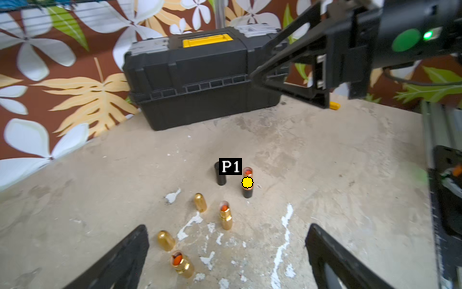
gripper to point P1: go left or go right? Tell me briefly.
Right, no doubt.
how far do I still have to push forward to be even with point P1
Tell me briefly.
Roughly 0.154 m ahead of the tips.
